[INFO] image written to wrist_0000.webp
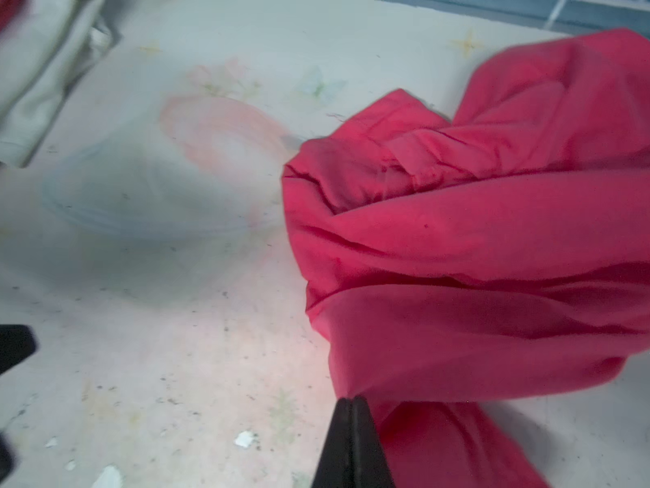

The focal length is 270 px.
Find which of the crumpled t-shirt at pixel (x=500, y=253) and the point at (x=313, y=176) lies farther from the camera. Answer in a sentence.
When the crumpled t-shirt at pixel (x=500, y=253) and the point at (x=313, y=176) are compared by camera distance, the farther is the point at (x=313, y=176).
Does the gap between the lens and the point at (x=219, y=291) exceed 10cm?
yes
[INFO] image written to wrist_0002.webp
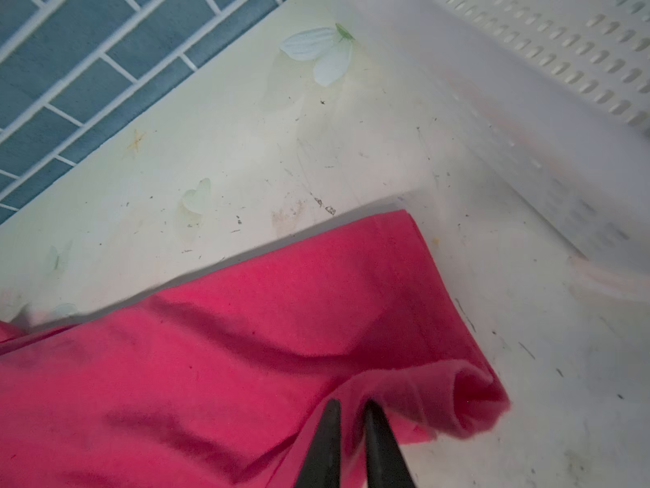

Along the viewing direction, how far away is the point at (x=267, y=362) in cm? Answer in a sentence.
The camera sees the point at (x=267, y=362) at a depth of 17.0cm.
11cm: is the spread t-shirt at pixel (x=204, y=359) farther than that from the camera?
yes
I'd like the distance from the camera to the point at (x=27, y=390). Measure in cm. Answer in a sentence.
The point at (x=27, y=390) sits 24.3cm from the camera.
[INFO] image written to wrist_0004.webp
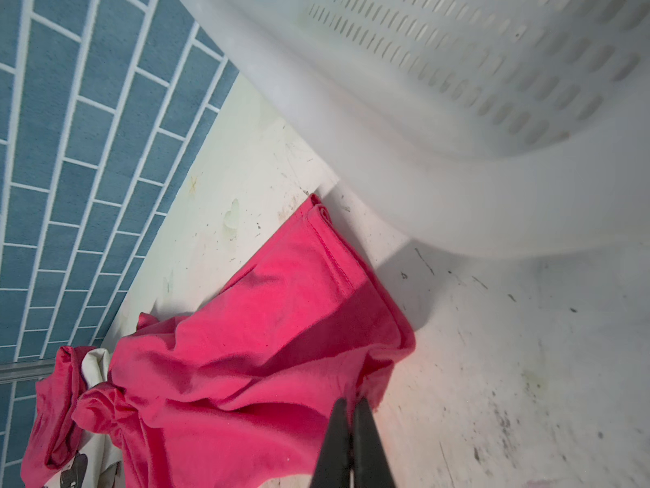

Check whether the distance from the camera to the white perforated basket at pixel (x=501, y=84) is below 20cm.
yes
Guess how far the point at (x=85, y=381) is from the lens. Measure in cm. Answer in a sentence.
Measured from the camera, the point at (x=85, y=381) is 52.7cm away.
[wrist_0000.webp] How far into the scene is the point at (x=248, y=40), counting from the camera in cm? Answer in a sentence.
The point at (x=248, y=40) sits 30.9cm from the camera.
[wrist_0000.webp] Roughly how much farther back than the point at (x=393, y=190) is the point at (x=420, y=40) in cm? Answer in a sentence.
Relative to the point at (x=393, y=190), the point at (x=420, y=40) is further back by 5.8cm.
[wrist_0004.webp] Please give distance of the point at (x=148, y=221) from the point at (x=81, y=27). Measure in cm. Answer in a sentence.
The point at (x=148, y=221) and the point at (x=81, y=27) are 28.2cm apart.
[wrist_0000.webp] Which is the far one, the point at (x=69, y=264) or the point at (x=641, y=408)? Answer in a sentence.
Comparing how far the point at (x=69, y=264) and the point at (x=641, y=408) are from the camera, the farther is the point at (x=69, y=264).
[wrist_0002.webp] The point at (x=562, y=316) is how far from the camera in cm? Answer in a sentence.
The z-distance from the camera to the point at (x=562, y=316) is 12.4cm.
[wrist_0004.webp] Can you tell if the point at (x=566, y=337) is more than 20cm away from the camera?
no
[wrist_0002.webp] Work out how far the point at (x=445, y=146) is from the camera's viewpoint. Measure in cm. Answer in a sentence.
The scene depth at the point at (x=445, y=146) is 17.5cm.
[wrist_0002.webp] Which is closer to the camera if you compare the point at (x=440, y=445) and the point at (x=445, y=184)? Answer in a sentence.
Of the point at (x=440, y=445) and the point at (x=445, y=184), the lower depth value goes to the point at (x=440, y=445).
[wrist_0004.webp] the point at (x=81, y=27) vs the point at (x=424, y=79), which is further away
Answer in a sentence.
Of the point at (x=81, y=27) and the point at (x=424, y=79), the one sitting further away is the point at (x=81, y=27).
